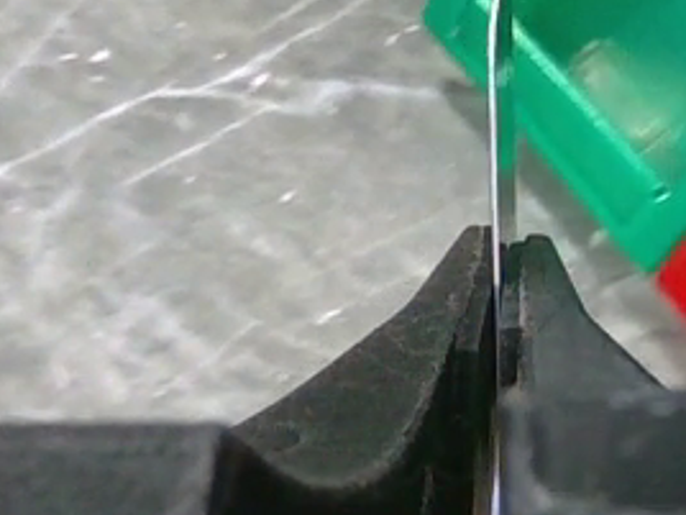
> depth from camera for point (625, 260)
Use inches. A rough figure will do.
About 13 inches.
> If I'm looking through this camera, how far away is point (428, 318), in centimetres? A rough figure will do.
About 11 centimetres.
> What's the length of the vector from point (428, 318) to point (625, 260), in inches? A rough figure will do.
About 9 inches.
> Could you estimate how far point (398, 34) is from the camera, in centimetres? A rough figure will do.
About 38 centimetres.
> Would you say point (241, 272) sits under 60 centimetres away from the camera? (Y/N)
Y.
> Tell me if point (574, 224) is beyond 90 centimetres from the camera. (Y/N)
N.
